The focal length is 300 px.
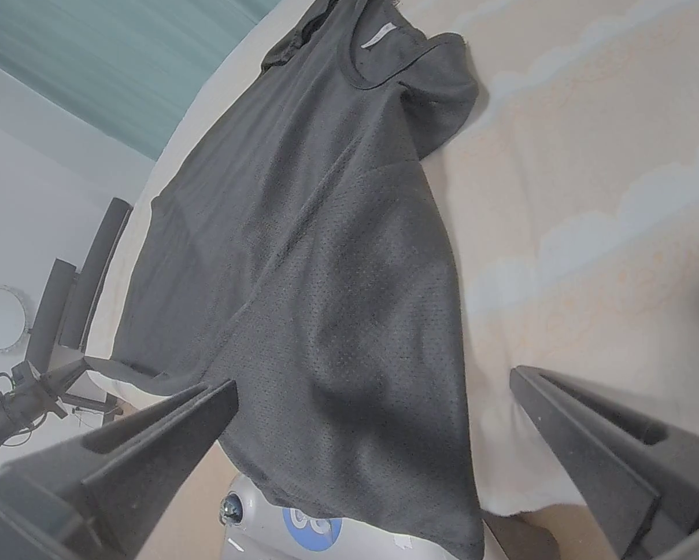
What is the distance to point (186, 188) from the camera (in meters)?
0.42

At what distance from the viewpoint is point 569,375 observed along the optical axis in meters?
0.07

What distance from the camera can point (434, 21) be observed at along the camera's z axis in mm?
155

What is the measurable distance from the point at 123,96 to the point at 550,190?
2.68 metres

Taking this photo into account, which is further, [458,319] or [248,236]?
[248,236]

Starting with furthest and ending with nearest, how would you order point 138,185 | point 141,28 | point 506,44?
point 138,185 > point 141,28 > point 506,44

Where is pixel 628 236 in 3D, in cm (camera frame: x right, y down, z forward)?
(7.8, -0.9, 6.4)

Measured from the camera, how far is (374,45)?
0.590 ft

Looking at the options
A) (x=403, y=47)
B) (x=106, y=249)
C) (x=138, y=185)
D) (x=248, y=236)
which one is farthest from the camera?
(x=138, y=185)

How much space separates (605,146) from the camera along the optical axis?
0.07 metres

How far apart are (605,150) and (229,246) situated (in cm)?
24.2

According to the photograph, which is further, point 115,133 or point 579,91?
point 115,133

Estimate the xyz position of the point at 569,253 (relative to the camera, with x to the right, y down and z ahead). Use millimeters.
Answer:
(65, -6, 75)

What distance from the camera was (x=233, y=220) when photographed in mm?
244

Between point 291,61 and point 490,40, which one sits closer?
point 490,40

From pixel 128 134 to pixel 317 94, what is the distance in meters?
2.76

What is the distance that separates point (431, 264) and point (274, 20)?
949mm

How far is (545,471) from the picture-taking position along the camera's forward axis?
0.07 m

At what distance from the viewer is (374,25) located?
0.19 meters

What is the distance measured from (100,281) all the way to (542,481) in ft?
8.38

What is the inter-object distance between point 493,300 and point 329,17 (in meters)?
0.37

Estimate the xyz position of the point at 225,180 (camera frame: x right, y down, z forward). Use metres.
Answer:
(-0.135, -0.102, 0.297)

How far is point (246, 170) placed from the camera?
26.6 centimetres
